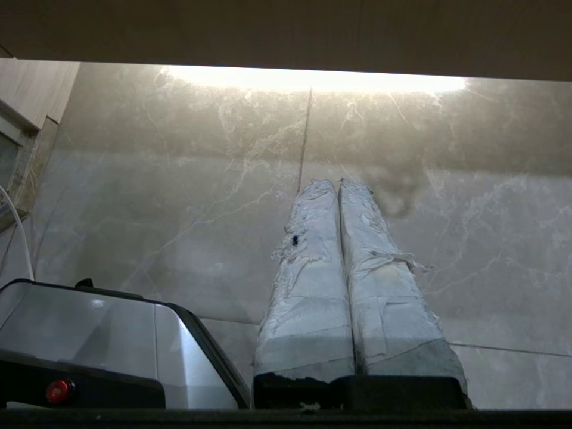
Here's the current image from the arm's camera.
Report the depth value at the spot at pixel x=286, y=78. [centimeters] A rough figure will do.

83 cm

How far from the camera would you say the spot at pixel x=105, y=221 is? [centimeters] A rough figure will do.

78 cm

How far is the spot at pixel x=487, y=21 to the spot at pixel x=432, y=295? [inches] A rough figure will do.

17 in

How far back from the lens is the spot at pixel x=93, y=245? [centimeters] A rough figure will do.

77 cm

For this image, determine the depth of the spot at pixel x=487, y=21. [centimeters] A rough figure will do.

49 cm

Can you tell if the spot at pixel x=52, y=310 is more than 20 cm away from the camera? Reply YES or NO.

YES

